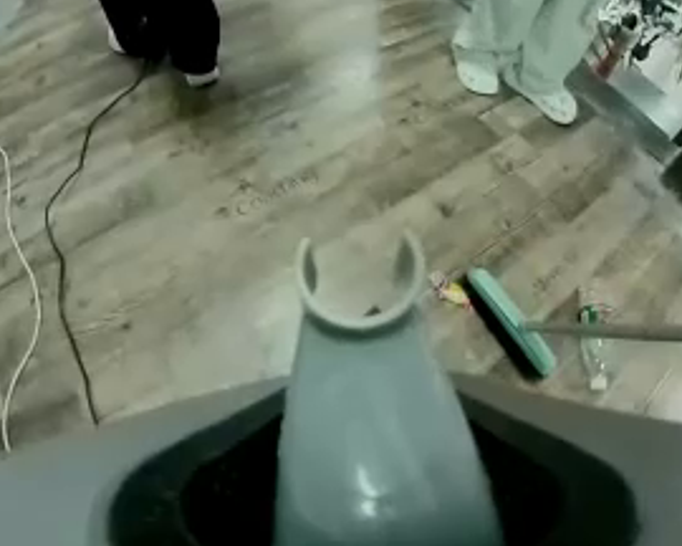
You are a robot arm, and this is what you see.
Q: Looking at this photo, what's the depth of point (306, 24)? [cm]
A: 111.0
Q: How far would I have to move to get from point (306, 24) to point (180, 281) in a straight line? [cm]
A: 94.7
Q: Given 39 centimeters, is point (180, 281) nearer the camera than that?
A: nope
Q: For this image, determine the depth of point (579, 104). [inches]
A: 38.8
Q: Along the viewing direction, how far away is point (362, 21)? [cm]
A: 111.6
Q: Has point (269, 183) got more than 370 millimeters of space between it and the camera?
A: yep
